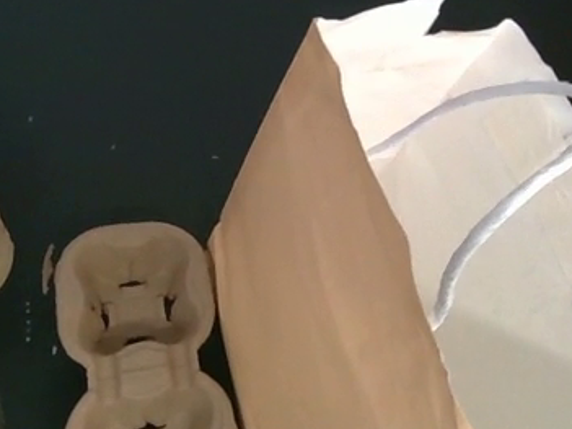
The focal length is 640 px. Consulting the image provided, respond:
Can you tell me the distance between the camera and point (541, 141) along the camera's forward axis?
12.04 inches

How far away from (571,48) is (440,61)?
49.0cm

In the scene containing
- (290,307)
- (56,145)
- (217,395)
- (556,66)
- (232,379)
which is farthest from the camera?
(556,66)

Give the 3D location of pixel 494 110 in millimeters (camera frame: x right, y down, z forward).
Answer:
(109, -55, 330)

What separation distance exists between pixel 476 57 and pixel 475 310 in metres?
0.140

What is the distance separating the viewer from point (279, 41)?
2.108ft

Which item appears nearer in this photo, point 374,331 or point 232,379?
point 374,331

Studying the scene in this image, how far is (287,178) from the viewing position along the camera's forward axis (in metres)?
0.285

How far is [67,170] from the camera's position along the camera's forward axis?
53.3 cm

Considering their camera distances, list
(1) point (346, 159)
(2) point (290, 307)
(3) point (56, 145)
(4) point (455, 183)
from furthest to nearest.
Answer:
1. (3) point (56, 145)
2. (4) point (455, 183)
3. (2) point (290, 307)
4. (1) point (346, 159)

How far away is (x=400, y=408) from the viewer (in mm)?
236

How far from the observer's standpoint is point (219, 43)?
627mm

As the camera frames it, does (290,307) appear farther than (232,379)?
No

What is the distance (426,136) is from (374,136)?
5.0 cm

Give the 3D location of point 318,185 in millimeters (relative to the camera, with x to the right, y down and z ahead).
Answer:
(13, -12, 257)

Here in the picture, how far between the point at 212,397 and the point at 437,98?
23.8 centimetres

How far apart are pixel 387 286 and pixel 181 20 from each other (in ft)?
1.580

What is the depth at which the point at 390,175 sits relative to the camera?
1.402ft

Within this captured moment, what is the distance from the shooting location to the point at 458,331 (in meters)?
0.370

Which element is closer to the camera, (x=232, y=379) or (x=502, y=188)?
(x=502, y=188)

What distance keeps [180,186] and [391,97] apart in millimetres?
261

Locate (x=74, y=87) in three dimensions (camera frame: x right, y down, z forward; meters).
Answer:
(-0.192, -0.115, 0.571)

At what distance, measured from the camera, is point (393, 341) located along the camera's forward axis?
23.0 centimetres
